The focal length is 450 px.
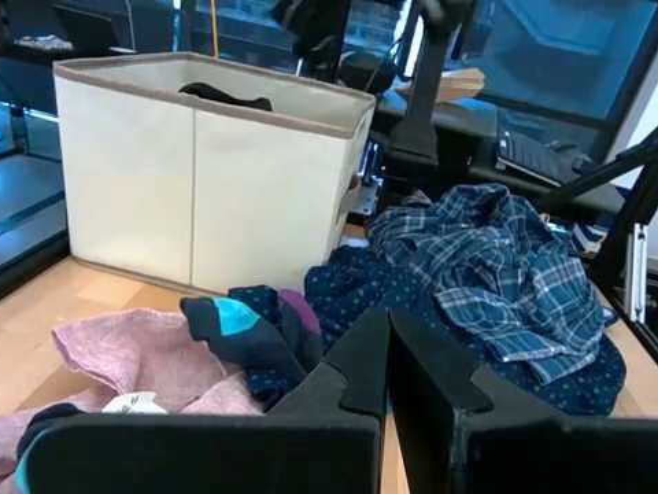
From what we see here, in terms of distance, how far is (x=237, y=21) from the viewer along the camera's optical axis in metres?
3.170

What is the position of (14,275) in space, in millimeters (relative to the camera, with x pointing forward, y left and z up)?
(443, 314, -28)

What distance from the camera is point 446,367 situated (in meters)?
0.071

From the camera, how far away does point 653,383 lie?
0.525 metres

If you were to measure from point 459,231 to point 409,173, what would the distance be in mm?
151

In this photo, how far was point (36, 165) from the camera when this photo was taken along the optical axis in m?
2.928

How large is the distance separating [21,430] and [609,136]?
3.848m

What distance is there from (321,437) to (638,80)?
3.892 meters

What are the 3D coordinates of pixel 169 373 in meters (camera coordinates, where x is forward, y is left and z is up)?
(0.367, 0.132, -0.105)

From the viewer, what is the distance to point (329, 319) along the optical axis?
1.322 ft

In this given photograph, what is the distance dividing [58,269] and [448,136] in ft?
2.673

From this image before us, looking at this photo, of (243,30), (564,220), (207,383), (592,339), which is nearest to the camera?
(207,383)

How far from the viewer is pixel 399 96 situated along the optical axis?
1080 mm

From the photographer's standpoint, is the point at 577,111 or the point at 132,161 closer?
the point at 132,161

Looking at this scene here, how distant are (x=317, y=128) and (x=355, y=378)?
0.346 m

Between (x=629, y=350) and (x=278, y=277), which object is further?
(x=629, y=350)

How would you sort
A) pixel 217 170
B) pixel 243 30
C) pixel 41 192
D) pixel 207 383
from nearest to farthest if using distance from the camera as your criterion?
1. pixel 207 383
2. pixel 217 170
3. pixel 41 192
4. pixel 243 30

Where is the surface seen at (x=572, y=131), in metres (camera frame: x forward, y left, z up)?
(3.256, -1.804, 0.858)

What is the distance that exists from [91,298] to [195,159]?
0.599 ft

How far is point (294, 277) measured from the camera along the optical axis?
1.542 ft

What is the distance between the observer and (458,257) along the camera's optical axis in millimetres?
536

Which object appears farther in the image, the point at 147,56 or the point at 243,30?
the point at 243,30

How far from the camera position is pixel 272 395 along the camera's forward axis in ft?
1.131
